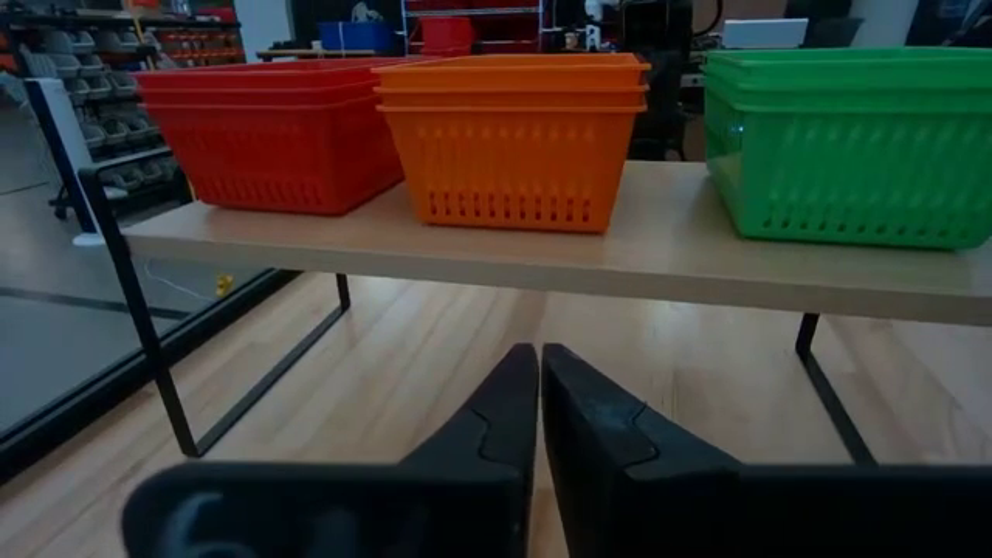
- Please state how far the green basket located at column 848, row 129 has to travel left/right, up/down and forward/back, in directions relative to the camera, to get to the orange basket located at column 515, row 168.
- left: 12.6cm; down: 0.8cm; forward: 3.1cm
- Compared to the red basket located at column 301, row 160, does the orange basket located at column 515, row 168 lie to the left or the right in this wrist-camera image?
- right
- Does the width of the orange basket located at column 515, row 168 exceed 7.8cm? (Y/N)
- N
